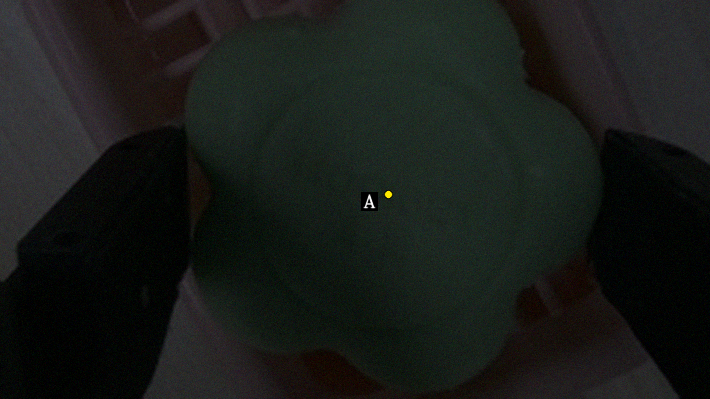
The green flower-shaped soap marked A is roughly 52 millimetres across.
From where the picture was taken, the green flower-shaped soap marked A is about 88 millimetres away.
